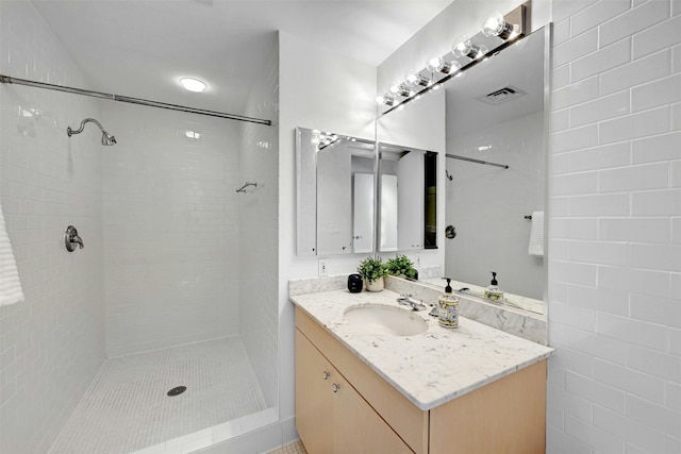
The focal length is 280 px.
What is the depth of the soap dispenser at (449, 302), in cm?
122.3
